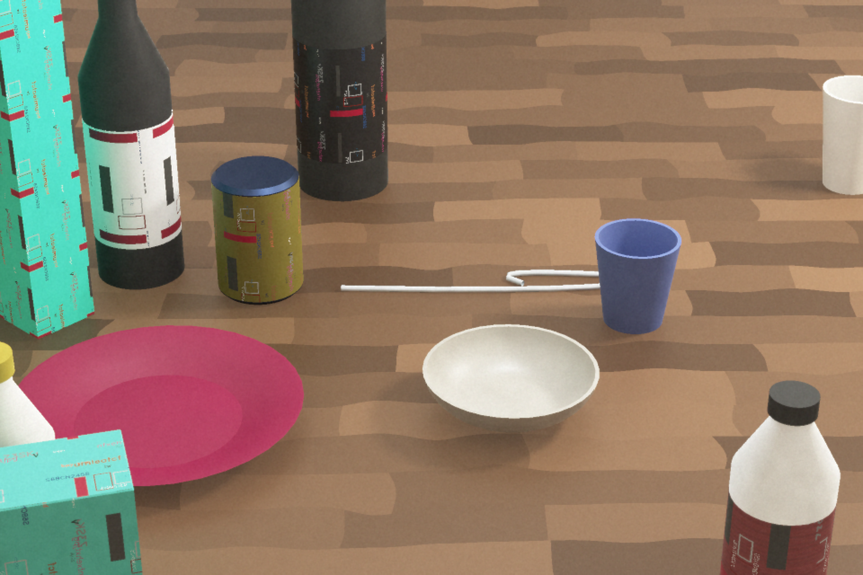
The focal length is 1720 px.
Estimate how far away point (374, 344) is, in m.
1.42
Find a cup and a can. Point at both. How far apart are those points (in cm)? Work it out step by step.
Cup: at (633, 278), depth ≈ 139.9 cm
Can: at (257, 229), depth ≈ 143.6 cm
Difference across the image ≈ 31.2 cm
Depth difference = 143.6 − 139.9 = 3.7 cm
Straight-line distance = √(difference across the image² + depth difference²) = √(31.2² + 3.7²) = 31.4 cm
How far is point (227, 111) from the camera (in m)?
1.84
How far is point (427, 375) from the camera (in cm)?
131.5
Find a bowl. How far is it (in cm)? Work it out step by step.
Location: (511, 376)
Edge pixels: (424, 378), (598, 378)
Apparent size = 598 − 424 = 174 px
Actual size ≈ 13.3 cm
Depth = focal length × actual size / apparent size = 1720 × 13.3 / 174 = 131.5 cm
